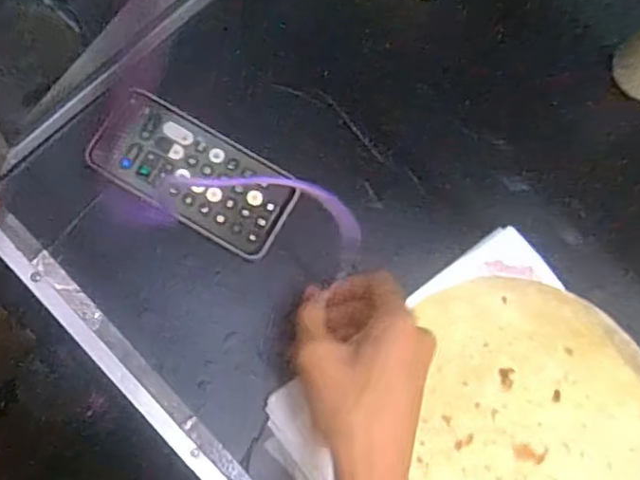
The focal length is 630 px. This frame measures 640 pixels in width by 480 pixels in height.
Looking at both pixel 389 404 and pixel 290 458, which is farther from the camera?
pixel 290 458

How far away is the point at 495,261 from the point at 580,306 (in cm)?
7.7

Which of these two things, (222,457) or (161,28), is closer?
(222,457)

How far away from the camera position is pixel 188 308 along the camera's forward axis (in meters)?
0.499

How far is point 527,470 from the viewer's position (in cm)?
51.0

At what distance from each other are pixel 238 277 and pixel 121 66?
202 millimetres

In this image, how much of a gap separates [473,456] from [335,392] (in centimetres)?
15.9

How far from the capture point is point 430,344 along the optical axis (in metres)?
0.435

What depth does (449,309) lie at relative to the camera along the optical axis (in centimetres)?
53.2

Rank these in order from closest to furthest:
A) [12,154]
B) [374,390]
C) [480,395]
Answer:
[374,390]
[12,154]
[480,395]

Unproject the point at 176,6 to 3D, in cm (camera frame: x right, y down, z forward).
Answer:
(-12.5, -20.1, 53.6)

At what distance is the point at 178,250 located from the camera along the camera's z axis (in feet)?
1.654

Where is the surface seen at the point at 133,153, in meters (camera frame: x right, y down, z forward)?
(-0.156, -0.073, 0.507)

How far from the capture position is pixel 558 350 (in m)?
0.544

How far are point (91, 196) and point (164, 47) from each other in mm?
146

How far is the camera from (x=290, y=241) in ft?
1.683

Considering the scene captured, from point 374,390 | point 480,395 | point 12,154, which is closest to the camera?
point 374,390

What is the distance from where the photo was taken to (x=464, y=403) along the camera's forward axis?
512mm

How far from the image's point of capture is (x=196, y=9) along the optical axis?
54.8cm

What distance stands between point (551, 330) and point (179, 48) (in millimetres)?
386

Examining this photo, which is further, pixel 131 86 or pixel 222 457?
pixel 131 86

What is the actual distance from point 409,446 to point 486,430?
120 millimetres

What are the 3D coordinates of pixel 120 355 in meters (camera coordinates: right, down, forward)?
(-0.159, 0.092, 0.478)
